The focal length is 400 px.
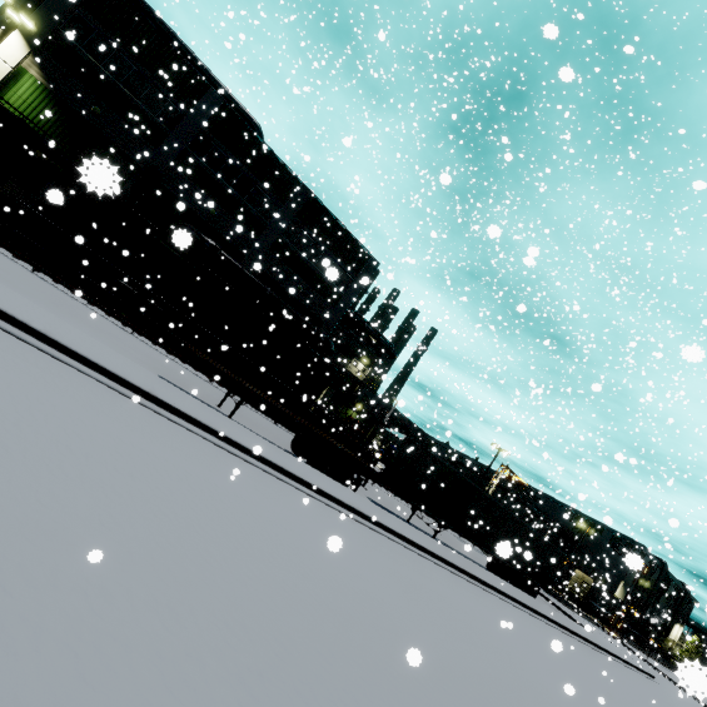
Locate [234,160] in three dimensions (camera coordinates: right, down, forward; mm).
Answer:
(-8174, -13266, 28017)

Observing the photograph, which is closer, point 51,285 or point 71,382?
point 71,382

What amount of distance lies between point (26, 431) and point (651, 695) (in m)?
29.7

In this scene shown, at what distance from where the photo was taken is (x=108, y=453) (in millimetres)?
5931

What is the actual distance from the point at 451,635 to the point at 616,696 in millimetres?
10945

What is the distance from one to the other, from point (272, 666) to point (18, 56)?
3136 centimetres

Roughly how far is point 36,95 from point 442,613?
1237 inches

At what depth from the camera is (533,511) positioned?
71.5 meters

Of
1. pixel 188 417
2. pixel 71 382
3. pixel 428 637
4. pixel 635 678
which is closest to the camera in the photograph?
pixel 428 637

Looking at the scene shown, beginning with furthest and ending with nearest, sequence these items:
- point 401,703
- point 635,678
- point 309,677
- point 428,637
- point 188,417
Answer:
point 635,678
point 188,417
point 428,637
point 401,703
point 309,677

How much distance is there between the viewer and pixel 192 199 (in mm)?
27164

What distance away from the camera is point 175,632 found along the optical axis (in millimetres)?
3490

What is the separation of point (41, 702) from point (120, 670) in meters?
0.56

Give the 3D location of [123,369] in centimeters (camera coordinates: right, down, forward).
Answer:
(-587, 42, 1031)

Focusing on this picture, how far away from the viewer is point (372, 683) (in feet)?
15.4

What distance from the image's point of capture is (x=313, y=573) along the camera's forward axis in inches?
262

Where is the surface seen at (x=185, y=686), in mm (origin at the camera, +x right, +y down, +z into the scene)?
(-1289, 2565, 3050)

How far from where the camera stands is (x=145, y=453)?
686 centimetres

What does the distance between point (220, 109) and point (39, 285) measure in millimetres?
18292

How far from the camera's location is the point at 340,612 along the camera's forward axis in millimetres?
5958

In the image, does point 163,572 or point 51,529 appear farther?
point 163,572

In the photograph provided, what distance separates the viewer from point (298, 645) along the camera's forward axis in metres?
4.47

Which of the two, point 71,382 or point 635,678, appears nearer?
point 71,382
